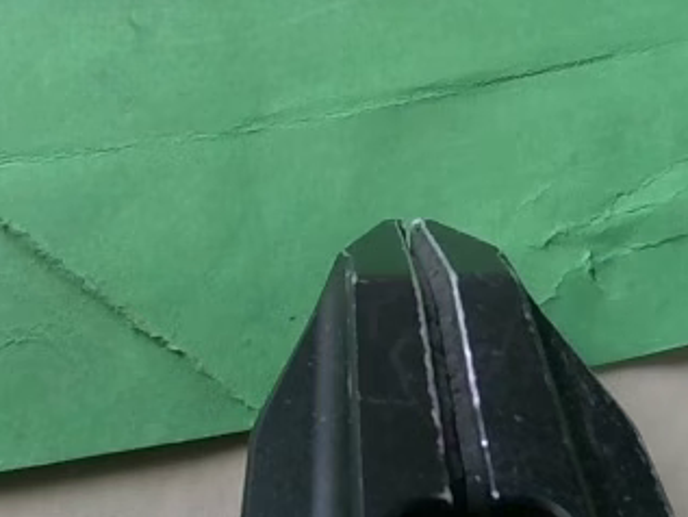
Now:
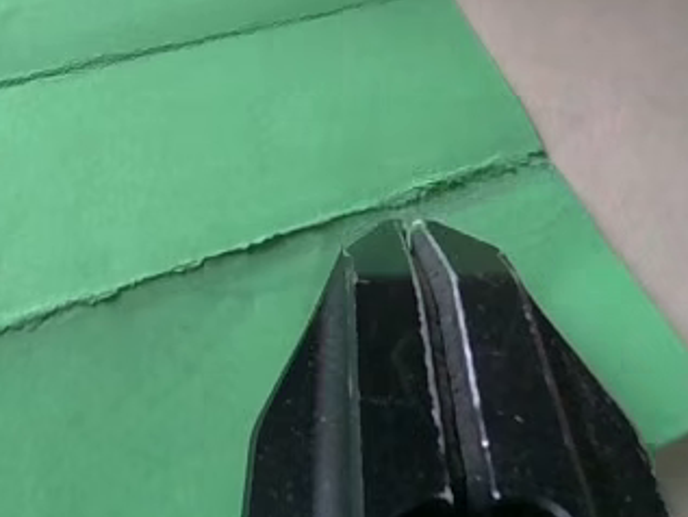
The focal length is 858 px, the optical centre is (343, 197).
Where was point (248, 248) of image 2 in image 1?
[444, 84]
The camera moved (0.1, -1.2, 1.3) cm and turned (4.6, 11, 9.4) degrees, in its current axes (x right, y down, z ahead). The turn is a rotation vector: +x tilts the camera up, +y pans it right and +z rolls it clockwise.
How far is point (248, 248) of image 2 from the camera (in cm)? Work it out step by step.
Match in image 1: (444, 84)
Lens distortion: small
Corrected for the turn = (444, 84) rotated by (-4.6, -11, -9.4) degrees = (265, 152)
Disparity in y = 152 - 248 = -96 px
Pixels from centre = 152 - 197 = -45 px
Depth = (focal length · move down - pixels from centre · move ahead) / disparity = (858 · (-1.2) - (-45) · 1.3) / (-96) = (-1029.6 - (-58.5)) / (-96) = -971.1 / (-96) = 10.1 cm
